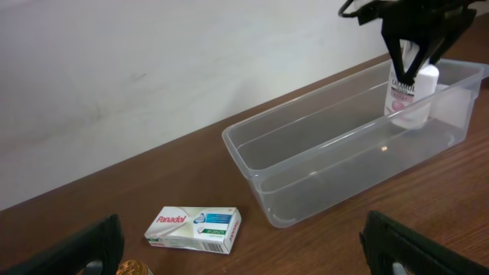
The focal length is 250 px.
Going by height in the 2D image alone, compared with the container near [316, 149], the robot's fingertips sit lower.
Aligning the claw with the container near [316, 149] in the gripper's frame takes 7 cm to the right and 5 cm down.
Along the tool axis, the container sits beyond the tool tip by 15 cm.
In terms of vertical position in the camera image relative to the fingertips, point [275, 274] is further down.
